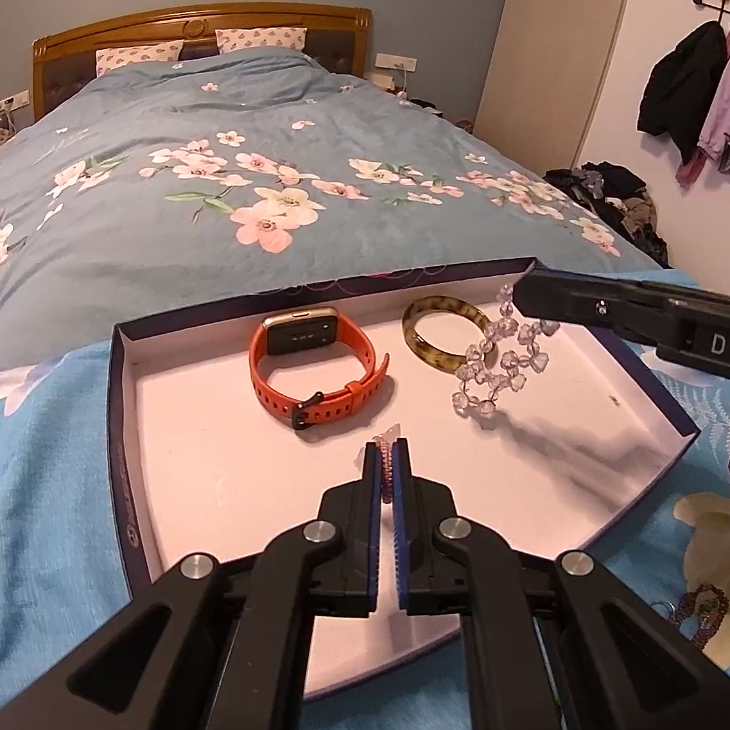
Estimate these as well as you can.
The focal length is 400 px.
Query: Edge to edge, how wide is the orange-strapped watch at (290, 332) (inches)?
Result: ~2.6 in
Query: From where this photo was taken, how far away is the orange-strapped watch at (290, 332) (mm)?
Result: ~207 mm
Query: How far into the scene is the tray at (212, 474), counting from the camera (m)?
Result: ~0.160 m
